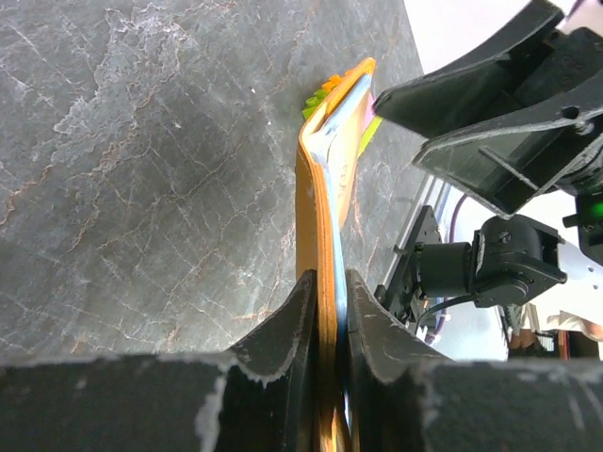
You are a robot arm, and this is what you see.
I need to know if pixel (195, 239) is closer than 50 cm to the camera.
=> Yes
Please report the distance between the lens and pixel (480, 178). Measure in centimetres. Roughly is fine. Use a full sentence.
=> Pixel (480, 178) sits 22 cm from the camera.
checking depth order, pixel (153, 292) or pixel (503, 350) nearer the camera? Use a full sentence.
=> Between pixel (153, 292) and pixel (503, 350), the lens is nearest to pixel (153, 292).
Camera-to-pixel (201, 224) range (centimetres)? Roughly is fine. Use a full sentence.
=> Judging by eye, pixel (201, 224) is 23 cm from the camera.
